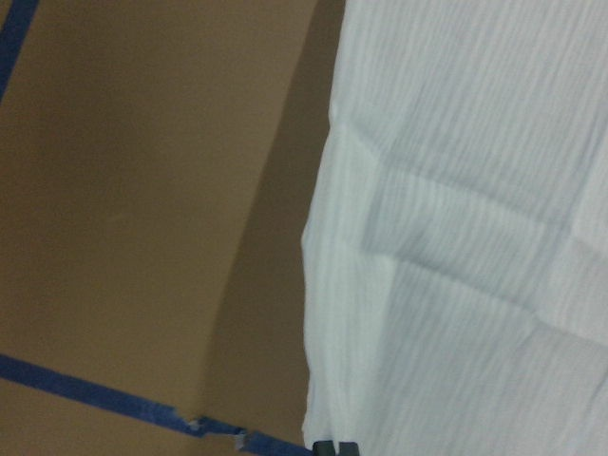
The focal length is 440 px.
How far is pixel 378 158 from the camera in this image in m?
0.207

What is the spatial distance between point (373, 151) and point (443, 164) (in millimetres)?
34

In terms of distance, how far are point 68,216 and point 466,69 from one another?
19.4cm

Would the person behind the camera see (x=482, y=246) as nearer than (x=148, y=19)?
No

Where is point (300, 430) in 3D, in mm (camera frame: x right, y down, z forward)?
(-2, 96, 211)

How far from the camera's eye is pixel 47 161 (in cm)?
19.0

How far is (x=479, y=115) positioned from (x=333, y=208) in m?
0.084

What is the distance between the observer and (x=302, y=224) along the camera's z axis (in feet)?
0.678

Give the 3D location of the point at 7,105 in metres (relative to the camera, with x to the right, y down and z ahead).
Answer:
(-0.126, -0.053, 0.187)

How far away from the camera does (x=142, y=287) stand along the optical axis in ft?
0.648

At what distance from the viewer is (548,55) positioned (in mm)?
216

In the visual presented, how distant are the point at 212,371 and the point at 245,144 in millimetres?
106

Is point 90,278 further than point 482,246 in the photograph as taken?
No

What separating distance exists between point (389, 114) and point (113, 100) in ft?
0.407

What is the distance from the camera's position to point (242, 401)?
0.207 m

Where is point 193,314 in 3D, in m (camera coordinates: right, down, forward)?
(-0.051, 0.038, 0.201)

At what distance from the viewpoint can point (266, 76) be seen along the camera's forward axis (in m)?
0.201

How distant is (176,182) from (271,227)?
1.85 inches

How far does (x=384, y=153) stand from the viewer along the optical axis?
0.208 meters

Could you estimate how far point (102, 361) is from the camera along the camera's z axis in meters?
0.196
